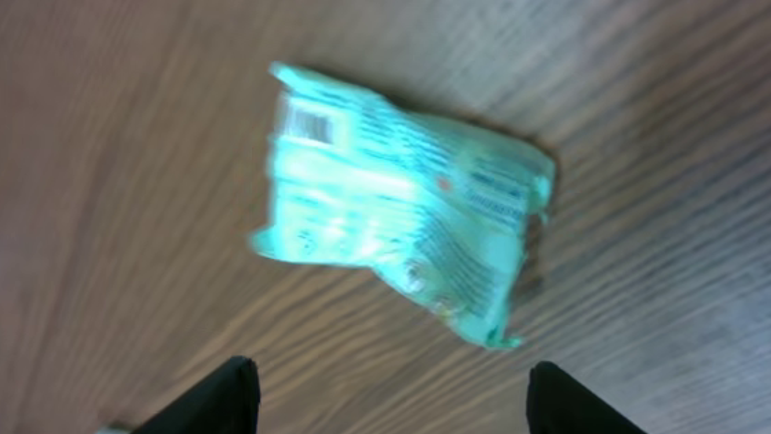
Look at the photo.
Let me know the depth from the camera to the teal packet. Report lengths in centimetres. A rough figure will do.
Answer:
15
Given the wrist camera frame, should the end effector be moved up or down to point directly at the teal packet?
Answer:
up
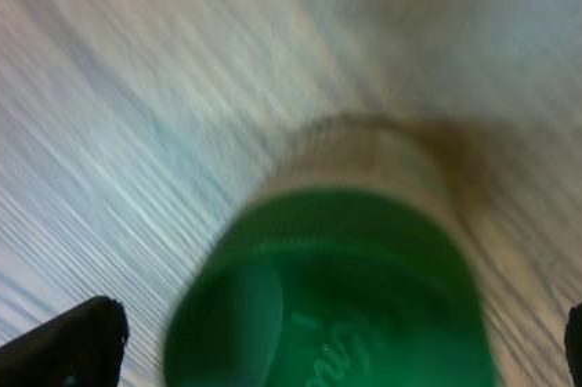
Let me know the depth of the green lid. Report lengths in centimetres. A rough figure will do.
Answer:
9
